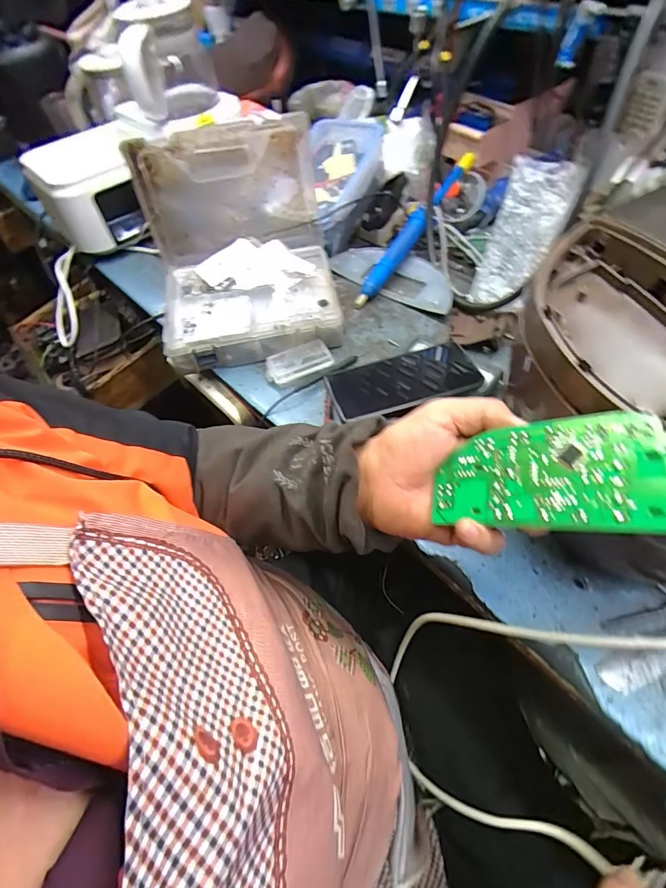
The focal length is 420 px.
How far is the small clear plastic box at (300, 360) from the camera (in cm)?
55.4
